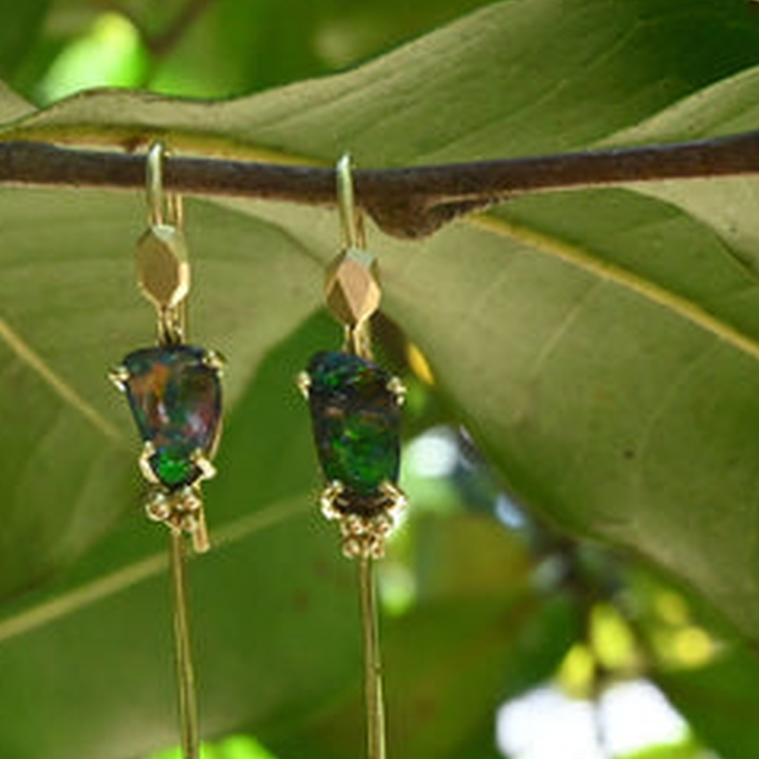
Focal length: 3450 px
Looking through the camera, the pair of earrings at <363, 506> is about 0.21 metres away.
